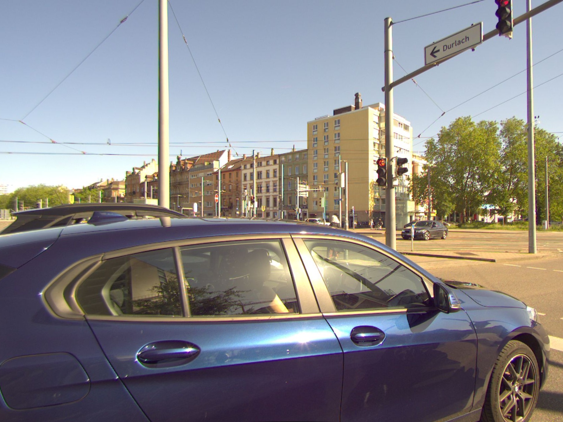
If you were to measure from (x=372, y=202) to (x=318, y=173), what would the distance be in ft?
44.9

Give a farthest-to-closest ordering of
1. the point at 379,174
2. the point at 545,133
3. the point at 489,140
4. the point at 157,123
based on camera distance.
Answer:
1. the point at 545,133
2. the point at 489,140
3. the point at 379,174
4. the point at 157,123

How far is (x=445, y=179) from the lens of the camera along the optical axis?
6623 cm

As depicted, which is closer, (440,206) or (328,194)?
(440,206)

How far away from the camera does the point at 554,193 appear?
60558 mm

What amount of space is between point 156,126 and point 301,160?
71.6 m

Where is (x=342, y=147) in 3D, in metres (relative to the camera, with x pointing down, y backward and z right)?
(-12.53, -71.27, 12.78)

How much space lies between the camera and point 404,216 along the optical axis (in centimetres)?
5074

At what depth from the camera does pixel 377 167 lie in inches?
402

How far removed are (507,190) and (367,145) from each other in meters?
26.5

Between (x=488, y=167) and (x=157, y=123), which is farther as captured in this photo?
(x=488, y=167)

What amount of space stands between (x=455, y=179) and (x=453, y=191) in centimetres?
1519

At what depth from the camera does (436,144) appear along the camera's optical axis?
68389 mm

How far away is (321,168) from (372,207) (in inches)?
557

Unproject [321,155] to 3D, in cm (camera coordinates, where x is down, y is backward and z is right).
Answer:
(-1160, -7506, 880)

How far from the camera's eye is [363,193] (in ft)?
222

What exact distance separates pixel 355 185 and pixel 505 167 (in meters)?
30.6

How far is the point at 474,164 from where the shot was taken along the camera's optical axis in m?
59.9

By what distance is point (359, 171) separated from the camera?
6834 centimetres

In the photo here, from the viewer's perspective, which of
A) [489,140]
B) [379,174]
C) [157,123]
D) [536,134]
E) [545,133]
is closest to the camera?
[157,123]

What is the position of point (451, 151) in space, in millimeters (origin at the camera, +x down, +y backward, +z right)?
(-10718, -63239, 31668)

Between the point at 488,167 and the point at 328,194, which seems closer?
the point at 488,167

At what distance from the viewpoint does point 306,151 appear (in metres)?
78.1
